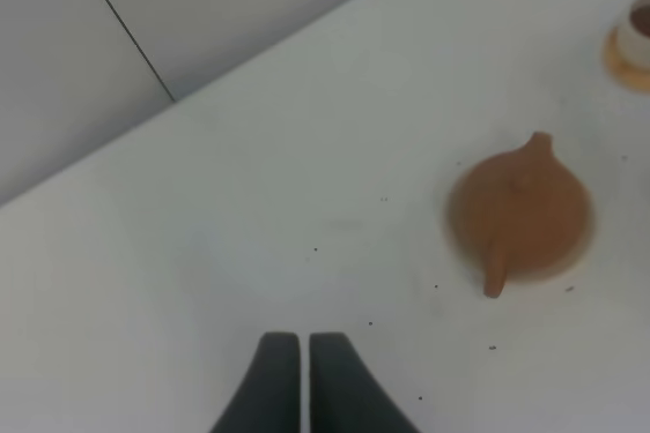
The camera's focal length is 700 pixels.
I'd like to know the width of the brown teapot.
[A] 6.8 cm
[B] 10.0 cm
B
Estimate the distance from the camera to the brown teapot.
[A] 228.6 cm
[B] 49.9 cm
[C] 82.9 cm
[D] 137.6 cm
B
